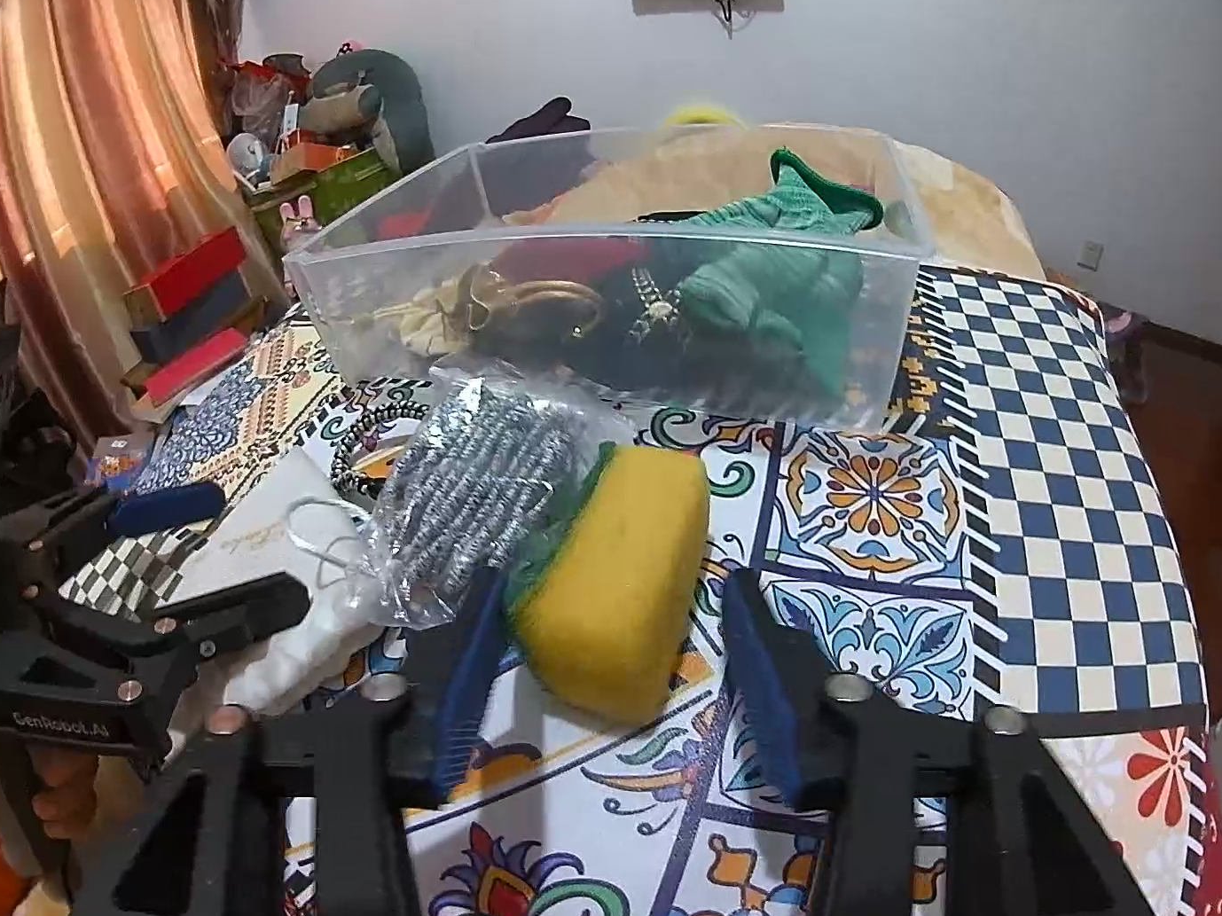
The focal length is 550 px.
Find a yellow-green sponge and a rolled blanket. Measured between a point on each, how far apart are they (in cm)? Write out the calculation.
Yellow-green sponge: pixel (618, 582), depth ≈ 11.2 cm
Rolled blanket: pixel (964, 191), depth ≈ 61.5 cm
Offset across the image ≈ 65.8 cm
Depth offset = 61.5 - 11.2 = 50.3 cm
Total distance = √(offset across the image² + depth offset²) = √(65.8² + 50.3²) = 82.8 cm
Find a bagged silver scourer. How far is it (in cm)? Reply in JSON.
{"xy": [485, 475], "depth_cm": 15.0}
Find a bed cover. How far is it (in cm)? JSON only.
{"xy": [1026, 440], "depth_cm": 16.2}
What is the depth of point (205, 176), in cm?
125.4
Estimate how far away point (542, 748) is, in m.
0.121
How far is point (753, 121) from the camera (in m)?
1.310
